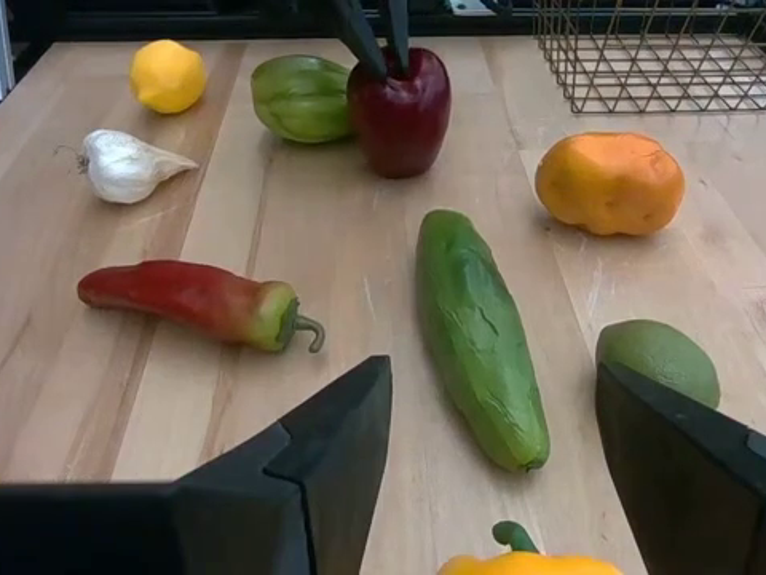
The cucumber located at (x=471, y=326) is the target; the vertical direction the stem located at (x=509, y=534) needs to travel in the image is up.
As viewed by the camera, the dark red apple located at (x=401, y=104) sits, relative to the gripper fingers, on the left.
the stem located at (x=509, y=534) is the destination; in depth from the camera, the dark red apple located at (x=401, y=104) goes closer
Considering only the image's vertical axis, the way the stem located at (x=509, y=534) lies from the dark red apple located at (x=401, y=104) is down.
